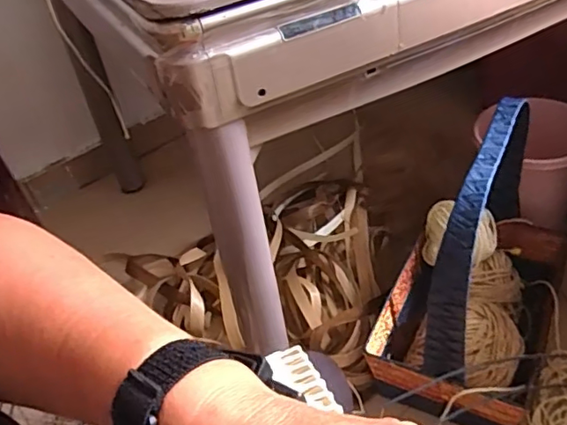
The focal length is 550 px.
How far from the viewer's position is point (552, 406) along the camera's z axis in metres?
0.970

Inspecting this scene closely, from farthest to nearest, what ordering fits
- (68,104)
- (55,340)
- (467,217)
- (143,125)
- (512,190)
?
(143,125), (68,104), (512,190), (467,217), (55,340)

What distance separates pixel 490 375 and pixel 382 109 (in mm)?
1003

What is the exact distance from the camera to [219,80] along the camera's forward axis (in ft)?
1.869

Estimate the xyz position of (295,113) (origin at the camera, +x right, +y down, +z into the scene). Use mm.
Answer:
(15, -122, 680)

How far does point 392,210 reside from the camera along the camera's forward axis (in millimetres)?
1392

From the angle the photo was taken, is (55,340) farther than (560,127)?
No

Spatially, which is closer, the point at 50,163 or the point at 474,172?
the point at 474,172

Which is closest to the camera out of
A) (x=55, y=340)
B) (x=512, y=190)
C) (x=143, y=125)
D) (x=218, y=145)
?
(x=55, y=340)

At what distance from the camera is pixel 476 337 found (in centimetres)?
92.1

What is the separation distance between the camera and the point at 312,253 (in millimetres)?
1196

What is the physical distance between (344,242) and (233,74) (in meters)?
0.798

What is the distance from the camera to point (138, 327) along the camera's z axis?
0.265 metres

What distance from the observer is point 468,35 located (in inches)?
28.26

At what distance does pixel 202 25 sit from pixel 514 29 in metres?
0.500

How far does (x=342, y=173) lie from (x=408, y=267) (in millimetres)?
506

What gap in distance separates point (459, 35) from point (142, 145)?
132.3cm

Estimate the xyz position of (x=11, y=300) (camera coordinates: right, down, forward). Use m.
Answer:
(-0.138, 0.045, 0.289)

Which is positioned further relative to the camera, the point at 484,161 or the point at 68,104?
the point at 68,104

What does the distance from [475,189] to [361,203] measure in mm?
601

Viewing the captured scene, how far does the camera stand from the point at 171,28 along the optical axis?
1.716ft

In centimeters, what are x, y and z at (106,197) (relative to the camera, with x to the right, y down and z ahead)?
(-51.4, -4.4, 164.0)

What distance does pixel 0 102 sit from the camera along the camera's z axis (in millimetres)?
1496
